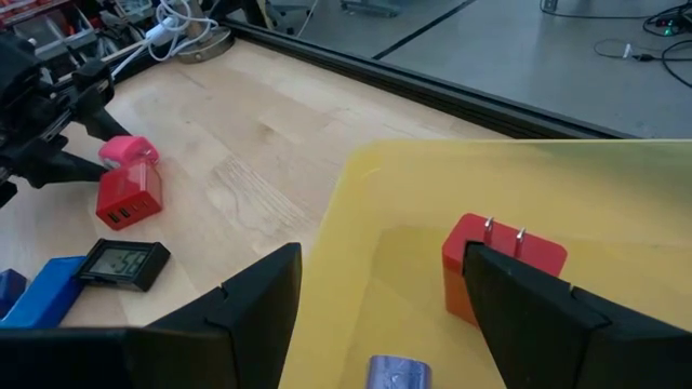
The yellow tray at (x=606, y=205) sits 18.5 centimeters from the camera.
The left-right offset of the yellow tray at (x=606, y=205) with respect to the end effector is 12.8 centimeters right.
